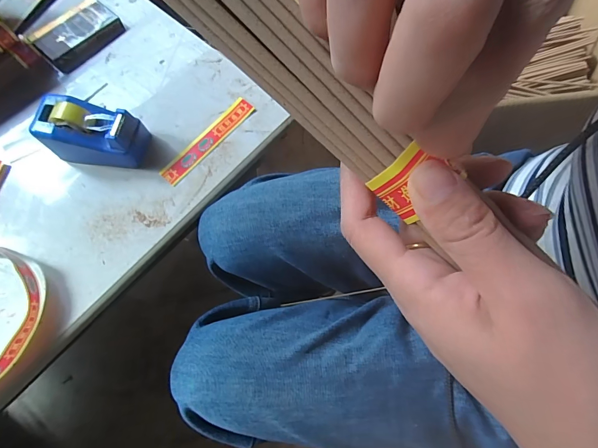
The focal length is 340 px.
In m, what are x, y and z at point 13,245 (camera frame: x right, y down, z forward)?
(-0.302, 0.023, 0.365)

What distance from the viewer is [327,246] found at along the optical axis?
0.354 metres

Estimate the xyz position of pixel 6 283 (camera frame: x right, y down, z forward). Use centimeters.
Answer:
(-29.8, 6.1, 35.2)

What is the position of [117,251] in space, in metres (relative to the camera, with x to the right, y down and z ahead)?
(-0.193, 0.029, 0.364)

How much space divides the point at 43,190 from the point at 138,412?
0.517 m

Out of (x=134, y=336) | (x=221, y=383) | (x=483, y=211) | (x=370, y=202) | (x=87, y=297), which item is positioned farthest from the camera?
(x=134, y=336)

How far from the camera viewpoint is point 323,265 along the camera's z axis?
1.176ft

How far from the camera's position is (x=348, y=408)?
1.003ft

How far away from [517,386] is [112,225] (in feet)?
1.258

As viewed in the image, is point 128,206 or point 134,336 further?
point 134,336

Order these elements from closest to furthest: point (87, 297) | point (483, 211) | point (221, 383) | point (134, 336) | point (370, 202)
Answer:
point (483, 211)
point (370, 202)
point (221, 383)
point (87, 297)
point (134, 336)

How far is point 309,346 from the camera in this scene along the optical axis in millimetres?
324

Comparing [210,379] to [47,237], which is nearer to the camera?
[210,379]

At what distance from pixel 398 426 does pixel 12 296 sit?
39.8cm

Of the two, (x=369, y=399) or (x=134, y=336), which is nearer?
(x=369, y=399)

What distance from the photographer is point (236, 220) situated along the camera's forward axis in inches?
13.95

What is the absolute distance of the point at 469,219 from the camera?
11.5 cm

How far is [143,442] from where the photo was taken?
66.7 centimetres

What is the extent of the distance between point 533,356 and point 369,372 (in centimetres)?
23.5

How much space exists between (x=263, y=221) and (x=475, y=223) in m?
0.259

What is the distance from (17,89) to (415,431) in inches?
22.90

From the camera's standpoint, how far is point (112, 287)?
0.354 m

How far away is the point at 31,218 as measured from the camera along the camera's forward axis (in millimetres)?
375
